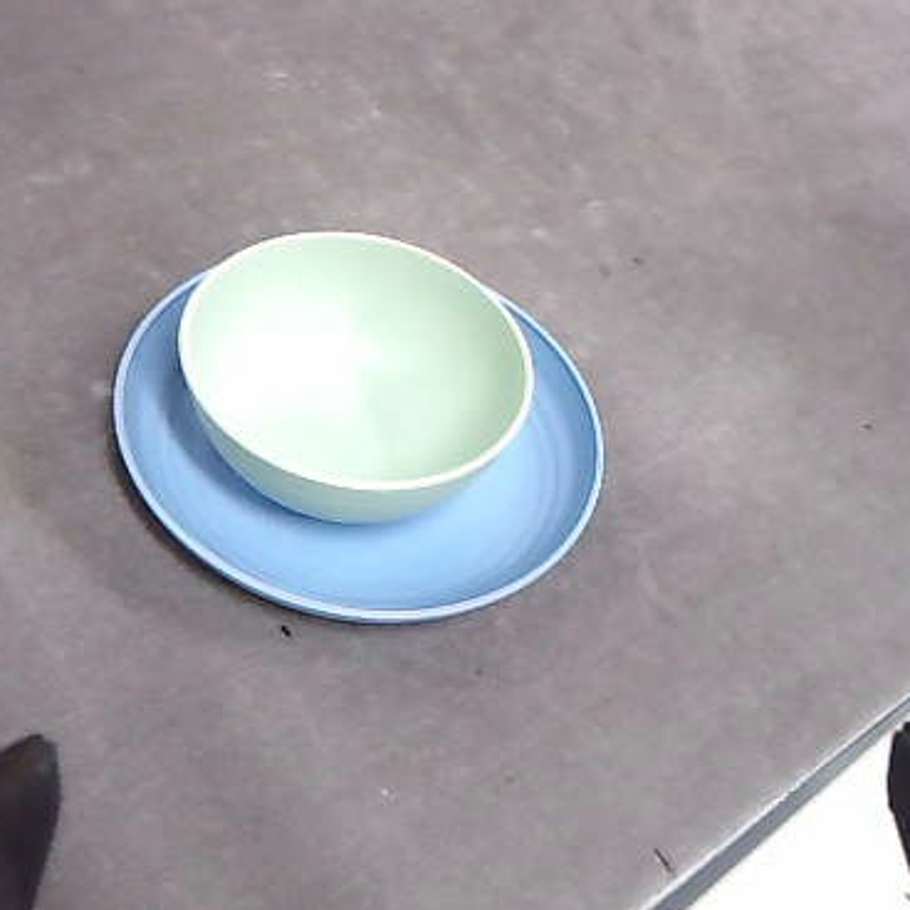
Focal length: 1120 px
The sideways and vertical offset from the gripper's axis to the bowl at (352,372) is 5.7 cm to the left and 5.4 cm down.
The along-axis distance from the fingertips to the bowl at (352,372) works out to 38.1 cm.
